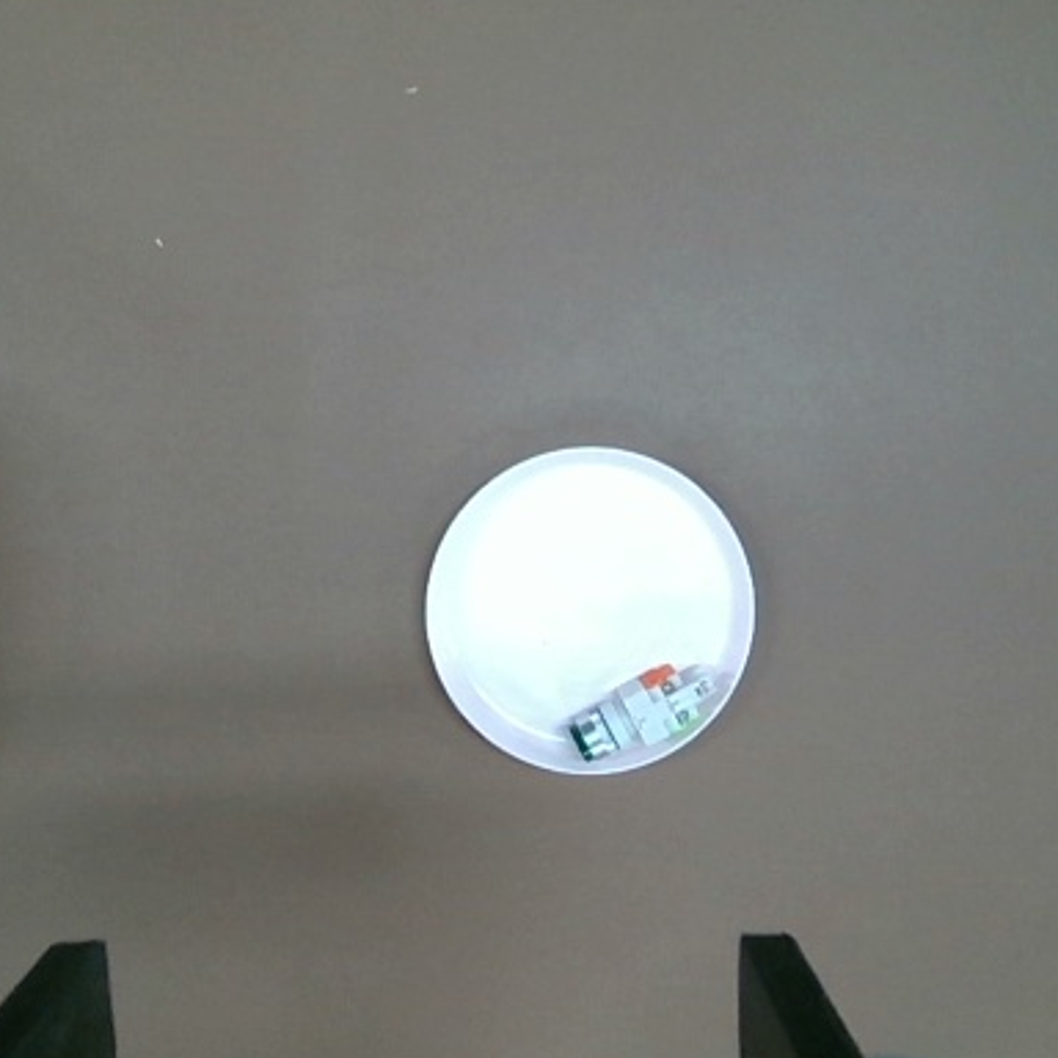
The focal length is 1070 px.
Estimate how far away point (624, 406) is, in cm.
60.8
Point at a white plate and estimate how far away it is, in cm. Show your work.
Pixel: (590, 566)
Edges: (428, 610), (753, 610)
Apparent size = 753 − 428 = 325 px
True size ≈ 18.4 cm
Depth = focal length × true size ÷ apparent size = 1070 × 18.4 ÷ 325 = 60.6 cm
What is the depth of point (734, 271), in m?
0.60
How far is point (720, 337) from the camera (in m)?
0.60
